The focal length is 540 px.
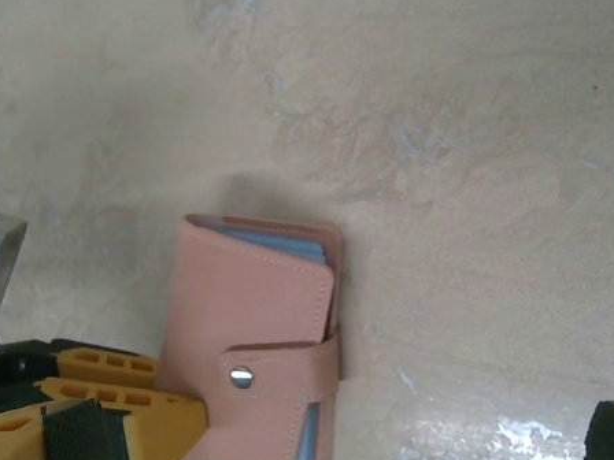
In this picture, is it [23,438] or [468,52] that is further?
[468,52]

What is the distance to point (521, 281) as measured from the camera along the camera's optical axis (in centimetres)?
16.4

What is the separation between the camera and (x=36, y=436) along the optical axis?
3.13 inches

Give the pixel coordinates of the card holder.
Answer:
[258,344]

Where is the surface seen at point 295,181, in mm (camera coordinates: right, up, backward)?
(-5, 20, -226)

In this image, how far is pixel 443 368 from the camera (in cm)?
18.5

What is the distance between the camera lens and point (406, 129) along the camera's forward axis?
7.42 inches

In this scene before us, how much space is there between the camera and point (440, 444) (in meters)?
0.188

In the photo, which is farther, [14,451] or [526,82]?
[526,82]

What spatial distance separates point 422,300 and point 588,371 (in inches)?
2.27

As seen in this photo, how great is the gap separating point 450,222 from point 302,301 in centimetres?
6.2

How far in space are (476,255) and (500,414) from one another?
0.172 feet

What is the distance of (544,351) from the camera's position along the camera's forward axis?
161 millimetres

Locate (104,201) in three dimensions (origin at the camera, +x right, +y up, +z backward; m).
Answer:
(-0.122, 0.017, -0.334)

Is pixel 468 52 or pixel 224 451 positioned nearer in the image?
pixel 468 52

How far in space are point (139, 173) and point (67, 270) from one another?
0.112 m

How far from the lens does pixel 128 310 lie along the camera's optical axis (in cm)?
32.4

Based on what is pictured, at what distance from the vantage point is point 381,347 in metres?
0.202
